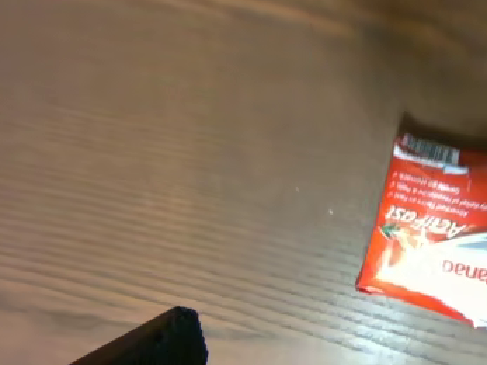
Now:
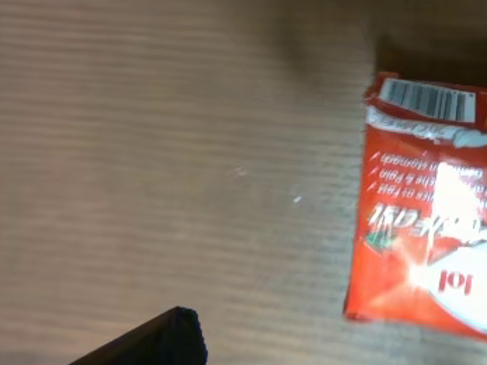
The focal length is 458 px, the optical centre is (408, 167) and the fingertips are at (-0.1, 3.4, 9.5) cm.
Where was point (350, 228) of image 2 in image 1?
[364, 234]
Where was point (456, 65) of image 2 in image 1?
[449, 135]
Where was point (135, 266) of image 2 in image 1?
[200, 250]
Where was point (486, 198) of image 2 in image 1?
[459, 208]
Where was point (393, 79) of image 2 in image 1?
[410, 135]
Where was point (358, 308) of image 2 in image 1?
[367, 281]
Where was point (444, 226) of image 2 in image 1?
[432, 224]
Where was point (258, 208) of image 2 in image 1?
[302, 216]
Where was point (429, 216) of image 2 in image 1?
[423, 216]
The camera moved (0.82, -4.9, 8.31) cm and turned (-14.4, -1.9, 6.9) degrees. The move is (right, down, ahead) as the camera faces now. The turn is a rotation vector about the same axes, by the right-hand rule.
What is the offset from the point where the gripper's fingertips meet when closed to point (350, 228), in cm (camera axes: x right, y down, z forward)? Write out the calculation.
Match in image 1: (364, 234)
Lens distortion: small
Without the rotation = (364, 234) rotated by (14.4, 1.9, -6.9) degrees = (381, 122)
Disparity in y = 122 - 228 = -106 px
Pixels from centre = 122 - 167 = -45 px
Depth = (focal length * move down - pixels from centre * move ahead) / disparity = (458 * (-4.9) - (-45) * 8.31) / (-106) = (-2244.2 - (-373.95)) / (-106) = -1870.25 / (-106) = 17.6 cm
Right of the camera = (x - centre x) * depth / focal length = (350 - 408) * 17.6 / 458 = -2.2 cm
Down from the camera = (y - centre y) * depth / focal length = (228 - 167) * 17.6 / 458 = 2.3 cm
Offset = (right, down, depth) - fingertips = (-2.2, 2.3, 17.6) - (-0.1, 3.4, 9.5) = (-2.1, -1.1, 8.1) cm
Is that point where the fingertips would close? no
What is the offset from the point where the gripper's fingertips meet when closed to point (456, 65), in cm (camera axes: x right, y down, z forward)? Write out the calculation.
Match in image 1: (449, 135)
Lens distortion: small
Without the rotation = (449, 135) rotated by (14.4, 1.9, -6.9) degrees = (455, 9)
Disparity in y = 9 - 65 = -56 px
Pixels from centre = 9 - 167 = -158 px
Depth = (focal length * move down - pixels from centre * move ahead) / disparity = (458 * (-4.9) - (-158) * 8.31) / (-56) = (-2244.2 - (-1312.98)) / (-56) = -931.22 / (-56) = 16.6 cm
Right of the camera = (x - centre x) * depth / focal length = (456 - 408) * 16.6 / 458 = 1.7 cm
Down from the camera = (y - centre y) * depth / focal length = (65 - 167) * 16.6 / 458 = -3.7 cm
Offset = (right, down, depth) - fingertips = (1.7, -3.7, 16.6) - (-0.1, 3.4, 9.5) = (1.8, -7.1, 7.1) cm
Is that point where the fingertips would close? no
